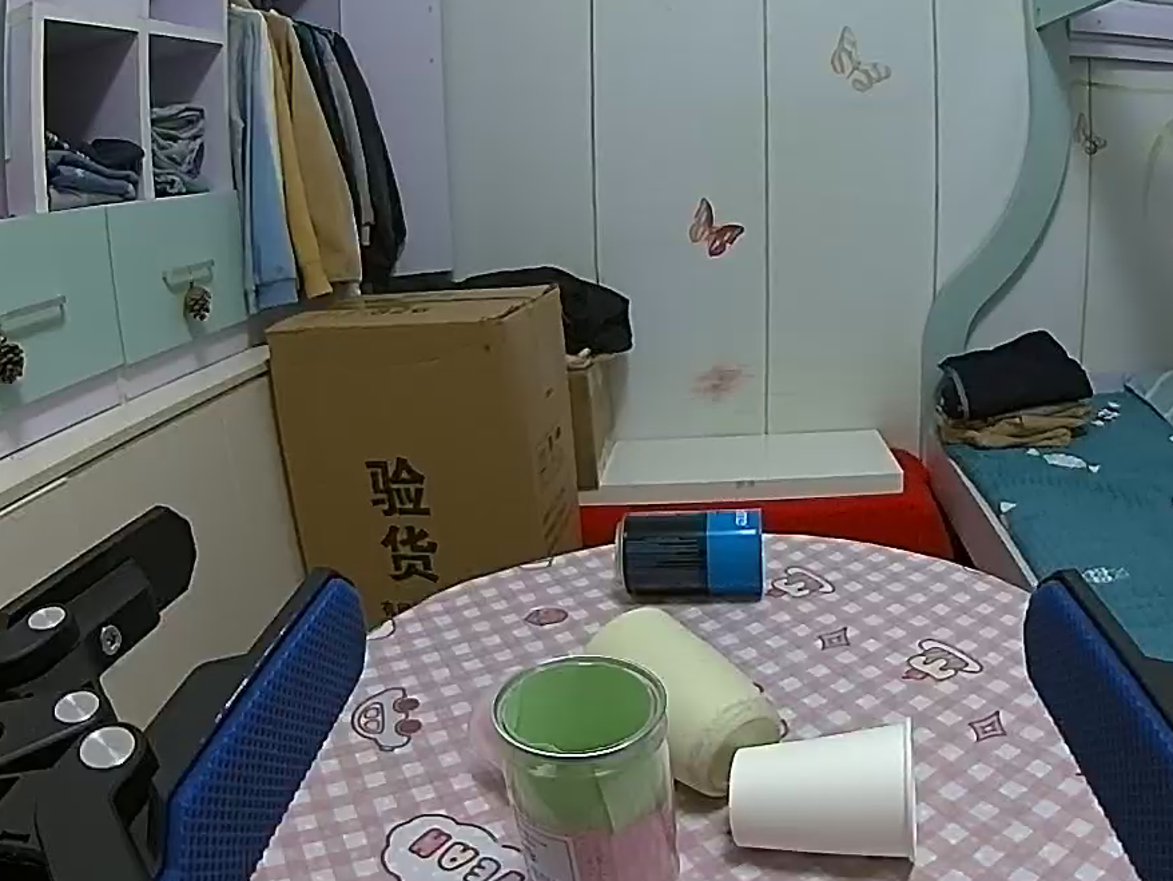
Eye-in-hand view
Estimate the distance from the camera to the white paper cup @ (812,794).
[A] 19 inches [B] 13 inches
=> B
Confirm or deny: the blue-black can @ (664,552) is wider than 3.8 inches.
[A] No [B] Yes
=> A
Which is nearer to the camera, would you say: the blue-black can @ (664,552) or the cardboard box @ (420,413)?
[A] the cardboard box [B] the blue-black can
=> B
